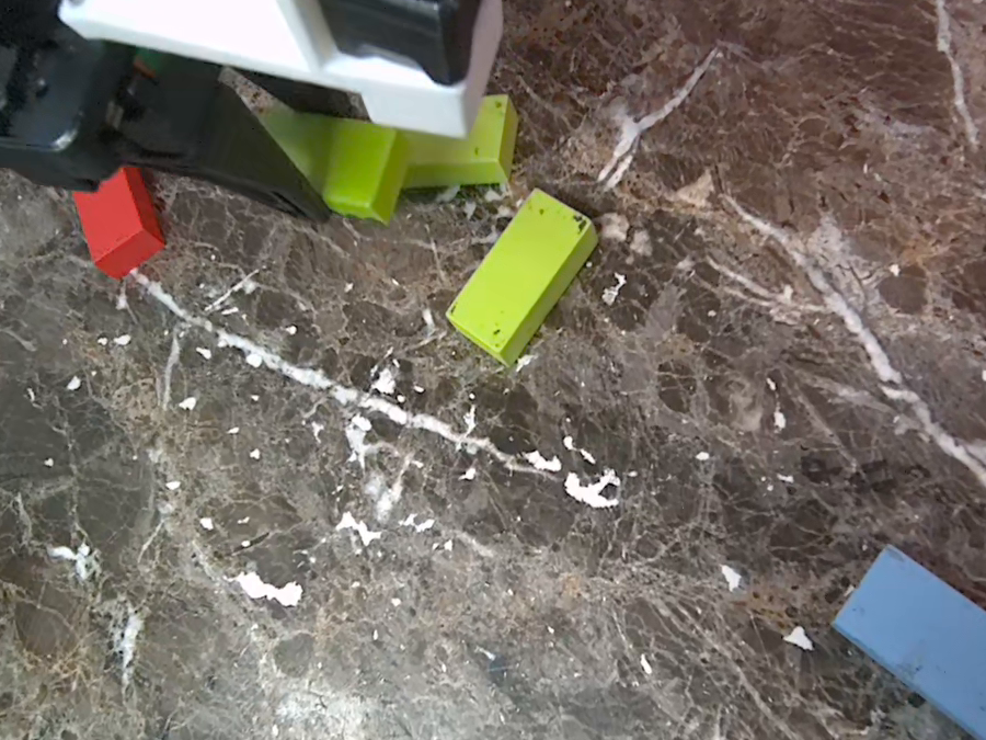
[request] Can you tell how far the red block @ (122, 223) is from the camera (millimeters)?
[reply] 352 mm
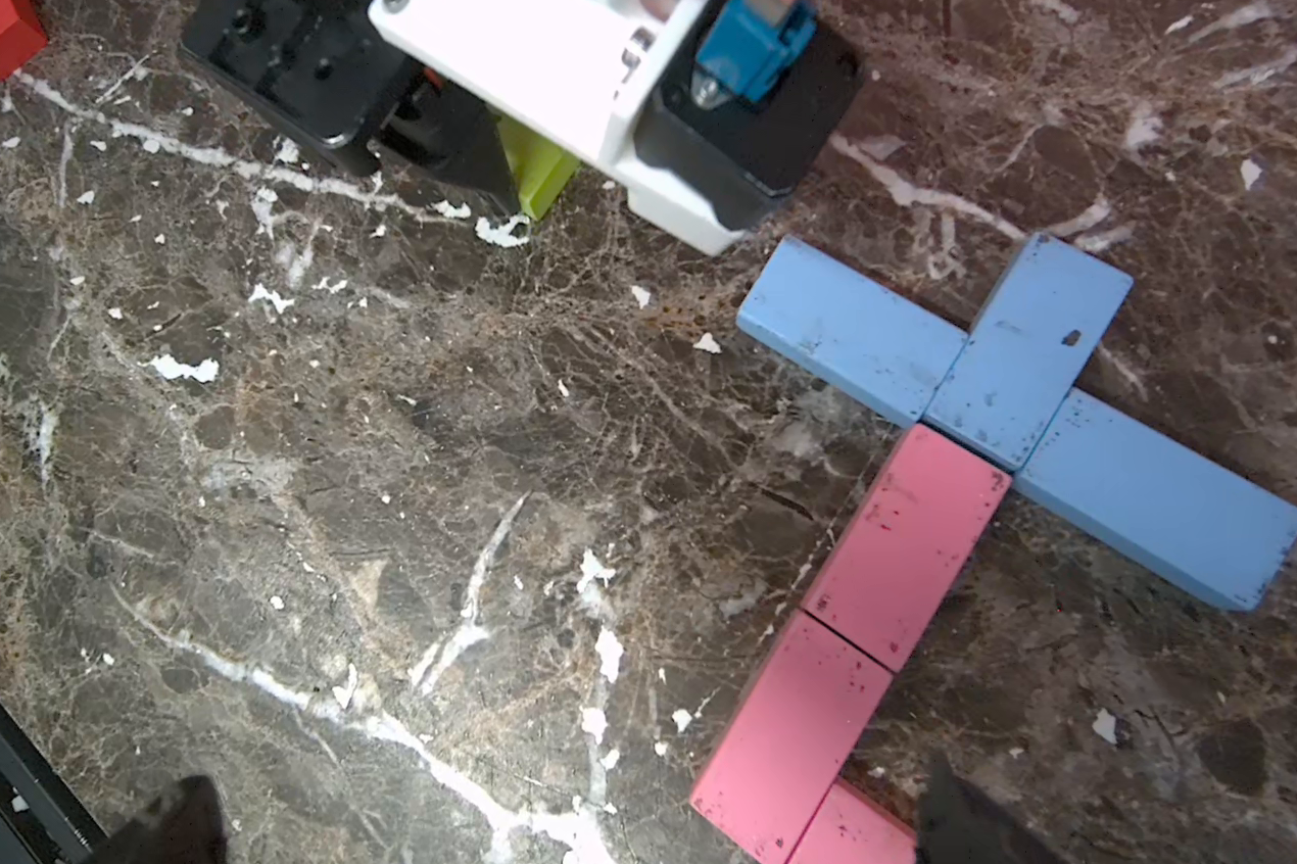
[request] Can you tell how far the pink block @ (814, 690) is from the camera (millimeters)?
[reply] 192 mm
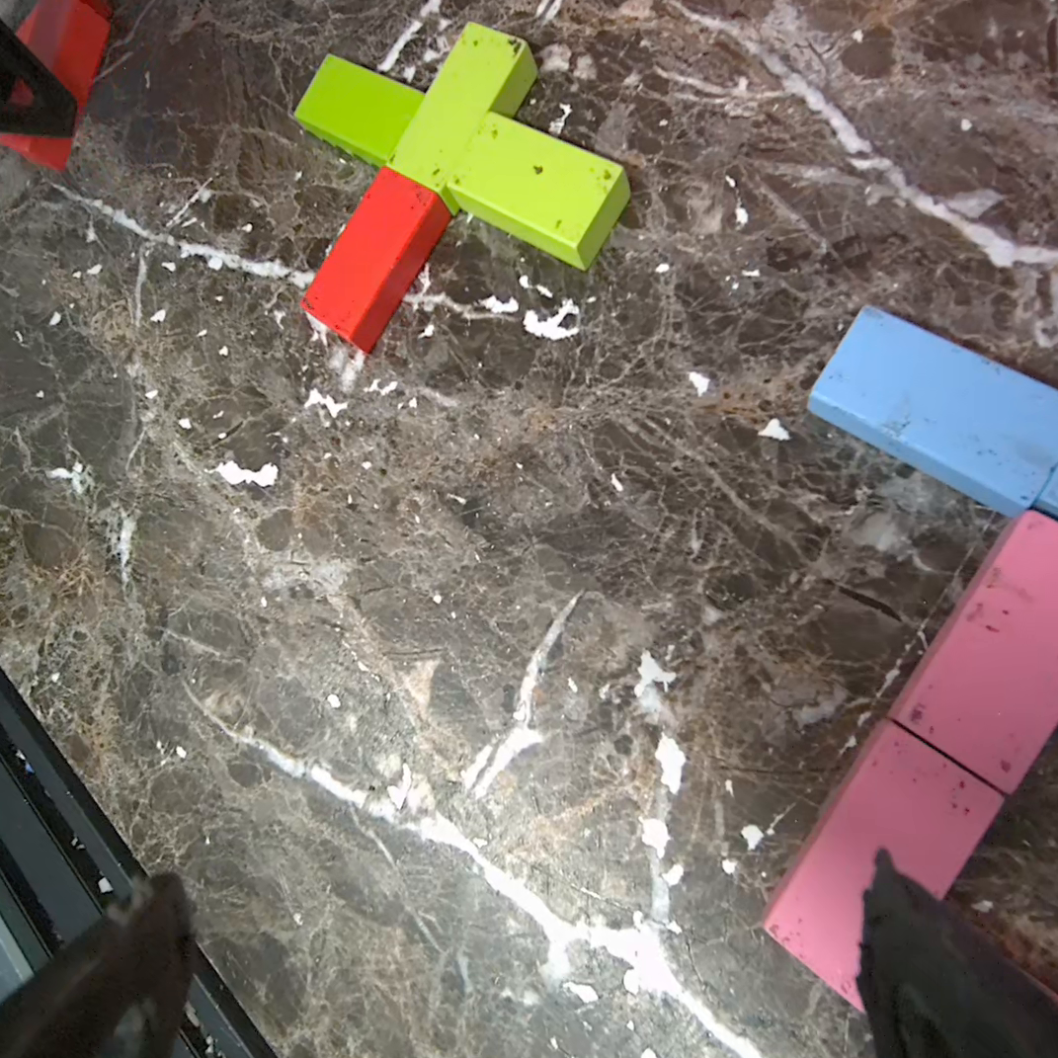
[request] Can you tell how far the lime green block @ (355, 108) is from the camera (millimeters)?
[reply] 269 mm
